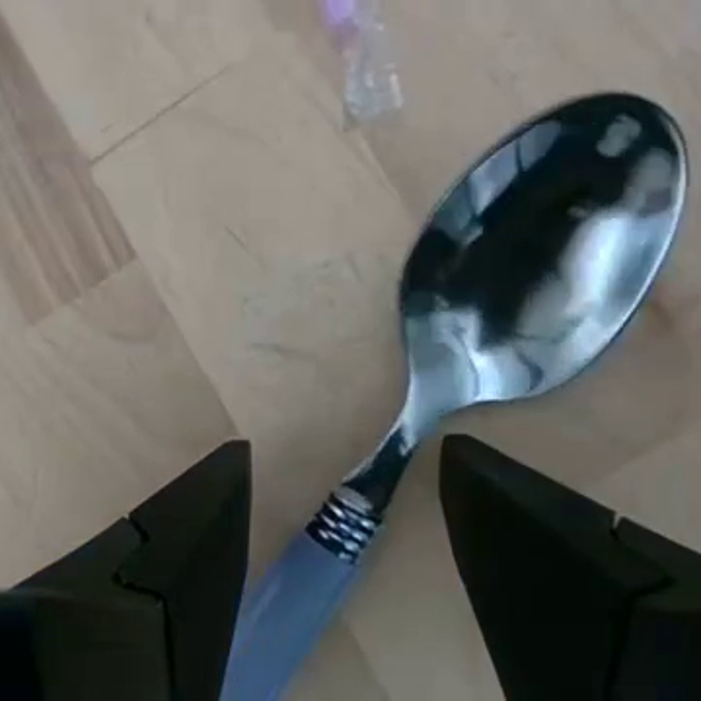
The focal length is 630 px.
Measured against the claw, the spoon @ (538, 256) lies right.
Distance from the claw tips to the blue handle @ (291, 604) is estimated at 2.5 cm.
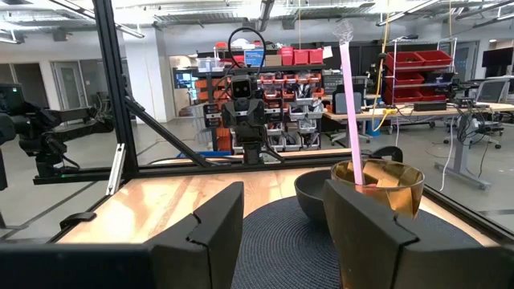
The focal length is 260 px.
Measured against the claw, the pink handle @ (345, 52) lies right.
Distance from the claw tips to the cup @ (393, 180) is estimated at 23.3 cm.
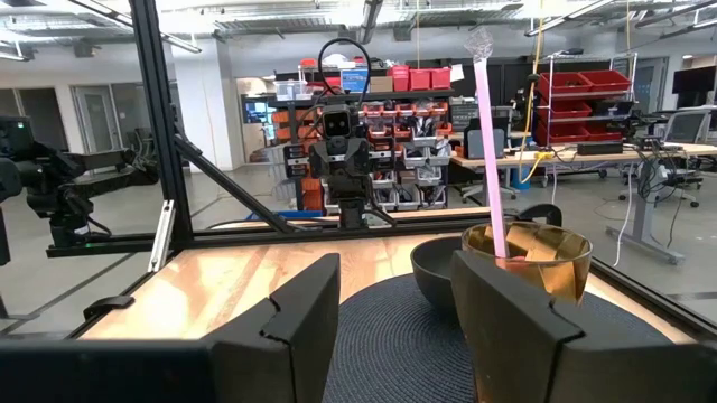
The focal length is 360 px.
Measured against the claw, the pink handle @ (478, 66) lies right.
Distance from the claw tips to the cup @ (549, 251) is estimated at 23.3 cm.
